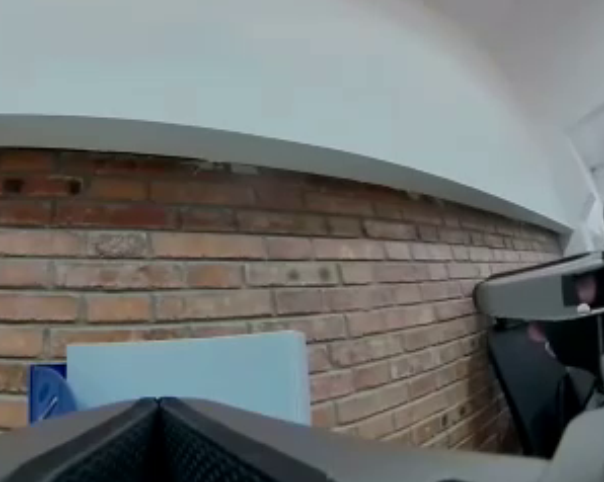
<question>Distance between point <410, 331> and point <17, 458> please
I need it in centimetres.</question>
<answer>A straight line from point <410, 331> to point <17, 458> would be 88.3 cm long.</answer>
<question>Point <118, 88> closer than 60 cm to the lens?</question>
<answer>yes</answer>
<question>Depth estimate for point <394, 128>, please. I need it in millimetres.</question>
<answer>The estimated depth of point <394, 128> from the camera is 831 mm.</answer>
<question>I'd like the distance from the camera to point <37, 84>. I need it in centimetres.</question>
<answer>Looking through the camera, point <37, 84> is about 32.1 cm away.</answer>
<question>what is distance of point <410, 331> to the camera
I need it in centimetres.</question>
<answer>Looking through the camera, point <410, 331> is about 83.3 cm away.</answer>
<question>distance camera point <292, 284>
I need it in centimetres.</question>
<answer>Point <292, 284> has a depth from the camera of 65.1 cm.</answer>
